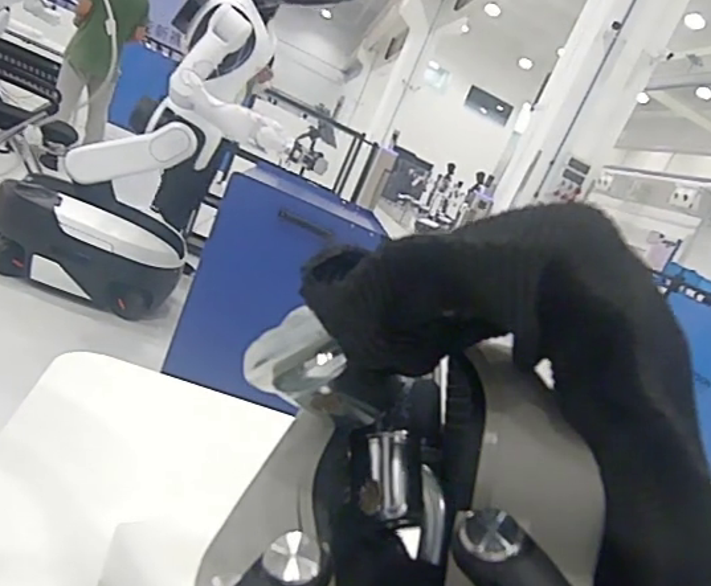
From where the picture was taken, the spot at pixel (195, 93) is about 2.20m away.
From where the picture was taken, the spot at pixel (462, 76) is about 6.56m away.
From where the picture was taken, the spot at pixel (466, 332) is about 0.10m away.
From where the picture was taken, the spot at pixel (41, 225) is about 2.50m away.
